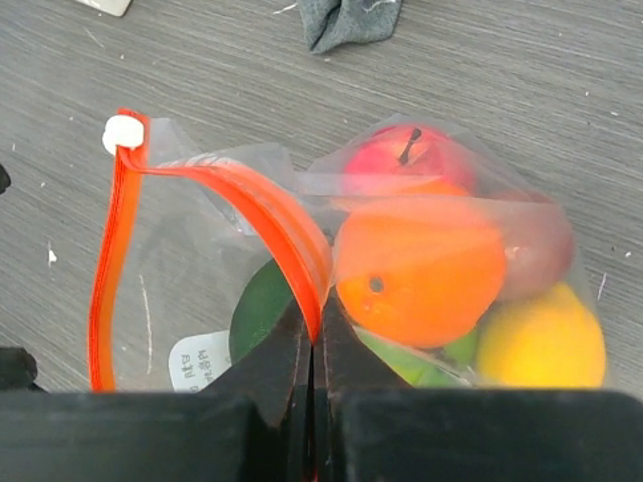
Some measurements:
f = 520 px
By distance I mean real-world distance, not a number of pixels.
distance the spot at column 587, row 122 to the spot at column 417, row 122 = 0.11 metres
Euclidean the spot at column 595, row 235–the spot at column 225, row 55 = 0.31 metres
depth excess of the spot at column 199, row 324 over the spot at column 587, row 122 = 0.06 metres
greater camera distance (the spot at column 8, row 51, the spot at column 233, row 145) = the spot at column 8, row 51
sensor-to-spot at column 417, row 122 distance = 0.37 metres
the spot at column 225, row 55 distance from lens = 0.43 metres
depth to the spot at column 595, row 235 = 0.32 metres
